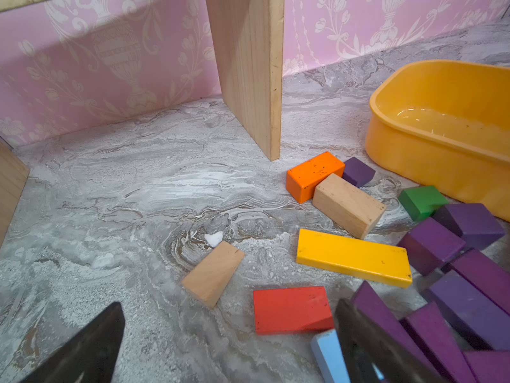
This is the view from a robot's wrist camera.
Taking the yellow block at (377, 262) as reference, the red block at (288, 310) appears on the left side in the photo.
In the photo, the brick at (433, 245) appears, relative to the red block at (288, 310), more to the right.
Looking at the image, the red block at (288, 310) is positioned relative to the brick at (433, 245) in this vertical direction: down.
